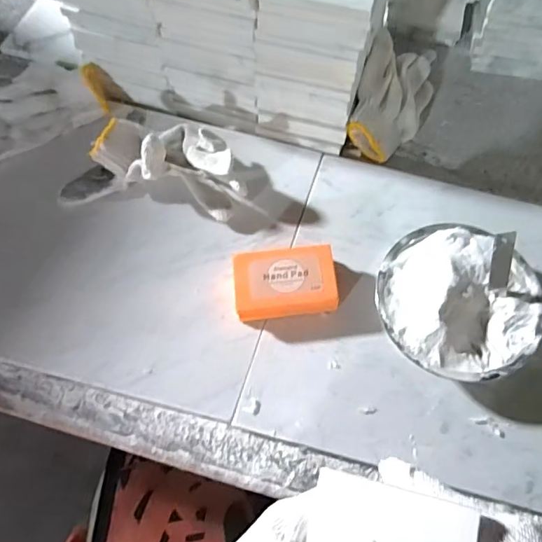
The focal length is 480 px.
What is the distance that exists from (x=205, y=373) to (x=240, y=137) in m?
0.269

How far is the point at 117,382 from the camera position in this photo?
0.457 meters

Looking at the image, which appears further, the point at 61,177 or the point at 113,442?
the point at 61,177

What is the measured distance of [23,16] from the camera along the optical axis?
0.679m

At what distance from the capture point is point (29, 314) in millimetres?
500

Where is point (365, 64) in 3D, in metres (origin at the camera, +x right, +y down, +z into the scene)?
(0.111, -0.243, 0.547)

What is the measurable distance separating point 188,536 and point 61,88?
1.635 feet

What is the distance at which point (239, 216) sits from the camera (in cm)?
50.3

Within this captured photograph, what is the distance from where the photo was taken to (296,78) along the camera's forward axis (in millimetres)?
485

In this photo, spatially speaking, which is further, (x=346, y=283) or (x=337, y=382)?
(x=346, y=283)

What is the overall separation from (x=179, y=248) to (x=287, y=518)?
0.920ft

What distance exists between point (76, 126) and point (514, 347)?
0.515 metres

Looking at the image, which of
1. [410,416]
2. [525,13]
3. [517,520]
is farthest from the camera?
[525,13]

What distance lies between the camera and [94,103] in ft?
1.886

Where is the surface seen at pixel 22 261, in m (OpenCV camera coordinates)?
(-0.241, -0.011, 0.522)

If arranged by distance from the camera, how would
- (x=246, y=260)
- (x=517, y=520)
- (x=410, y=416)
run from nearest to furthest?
(x=517, y=520)
(x=410, y=416)
(x=246, y=260)

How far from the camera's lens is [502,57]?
587mm

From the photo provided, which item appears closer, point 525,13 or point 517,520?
point 517,520

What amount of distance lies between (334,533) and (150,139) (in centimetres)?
36.3

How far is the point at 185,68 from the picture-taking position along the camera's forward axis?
53.3 cm

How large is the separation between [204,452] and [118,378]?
0.101 m

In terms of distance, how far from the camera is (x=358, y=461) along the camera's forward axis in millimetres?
410

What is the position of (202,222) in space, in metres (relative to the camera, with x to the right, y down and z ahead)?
(-0.068, -0.051, 0.514)
